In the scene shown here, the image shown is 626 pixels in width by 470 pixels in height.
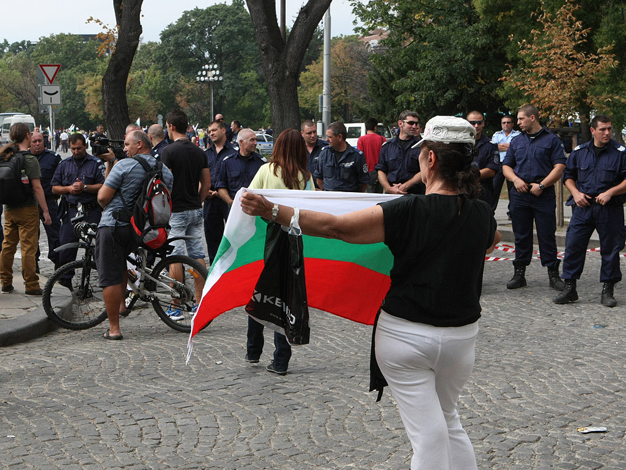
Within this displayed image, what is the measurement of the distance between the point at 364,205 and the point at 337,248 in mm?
304

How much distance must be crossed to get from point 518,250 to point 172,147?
4.29m

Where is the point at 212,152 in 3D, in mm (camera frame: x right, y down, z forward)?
(-1363, -1123, 10789)

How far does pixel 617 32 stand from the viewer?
866 inches

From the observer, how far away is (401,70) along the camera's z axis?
40.1 m

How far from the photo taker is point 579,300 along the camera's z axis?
8.87m

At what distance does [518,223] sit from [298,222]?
6.88 meters

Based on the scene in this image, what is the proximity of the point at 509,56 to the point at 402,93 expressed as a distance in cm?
1141

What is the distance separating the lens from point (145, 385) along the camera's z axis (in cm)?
579

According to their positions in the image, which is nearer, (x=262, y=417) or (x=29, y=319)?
(x=262, y=417)

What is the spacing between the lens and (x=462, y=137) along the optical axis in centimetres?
312

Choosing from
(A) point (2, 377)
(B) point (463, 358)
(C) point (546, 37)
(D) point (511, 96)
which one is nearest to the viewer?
(B) point (463, 358)

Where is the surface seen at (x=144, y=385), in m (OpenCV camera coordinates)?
(-1.23, 1.09, 5.80)

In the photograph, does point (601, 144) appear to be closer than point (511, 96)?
Yes

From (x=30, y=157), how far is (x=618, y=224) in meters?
6.60

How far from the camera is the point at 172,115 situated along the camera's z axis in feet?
29.2

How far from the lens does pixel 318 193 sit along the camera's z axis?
12.8 feet

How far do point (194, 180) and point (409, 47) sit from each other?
27.5 metres

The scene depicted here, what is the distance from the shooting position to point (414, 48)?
3453cm

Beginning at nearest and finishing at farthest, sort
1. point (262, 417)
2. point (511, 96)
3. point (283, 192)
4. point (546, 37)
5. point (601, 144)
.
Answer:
point (283, 192), point (262, 417), point (601, 144), point (546, 37), point (511, 96)

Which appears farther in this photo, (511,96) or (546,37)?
(511,96)

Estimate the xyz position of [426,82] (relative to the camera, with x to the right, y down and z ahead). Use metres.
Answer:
(4.78, -6.40, 33.56)

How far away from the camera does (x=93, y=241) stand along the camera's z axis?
8094 millimetres
